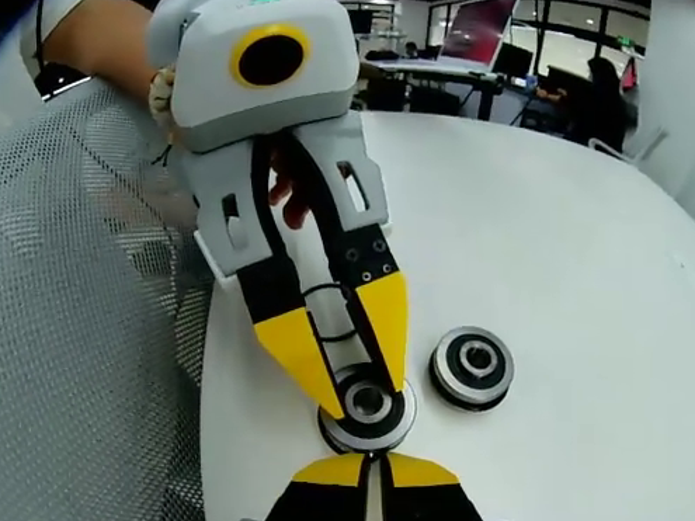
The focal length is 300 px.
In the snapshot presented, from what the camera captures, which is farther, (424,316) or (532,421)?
(424,316)

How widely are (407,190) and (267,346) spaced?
0.230 metres

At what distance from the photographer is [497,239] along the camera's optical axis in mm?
233

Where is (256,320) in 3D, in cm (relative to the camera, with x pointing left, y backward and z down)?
(3.5, -10.6, 2.2)

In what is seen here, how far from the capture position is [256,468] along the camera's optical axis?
107 mm

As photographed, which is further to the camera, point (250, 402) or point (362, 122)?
point (362, 122)

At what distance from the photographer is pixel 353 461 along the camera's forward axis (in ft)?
0.277

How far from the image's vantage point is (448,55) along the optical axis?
2.202ft

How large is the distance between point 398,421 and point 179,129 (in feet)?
0.490

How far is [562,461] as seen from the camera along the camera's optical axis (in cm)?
9.7

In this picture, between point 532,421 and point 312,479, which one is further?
point 532,421

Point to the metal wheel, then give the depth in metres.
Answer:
[368, 409], 0.114 metres

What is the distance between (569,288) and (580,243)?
0.091 meters

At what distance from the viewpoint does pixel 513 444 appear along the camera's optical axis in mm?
110

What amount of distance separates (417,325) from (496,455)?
0.285 ft

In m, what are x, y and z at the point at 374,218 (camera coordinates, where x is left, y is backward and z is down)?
(-0.011, -0.126, -0.018)

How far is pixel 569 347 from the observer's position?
5.91 inches

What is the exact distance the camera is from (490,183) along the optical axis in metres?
0.318
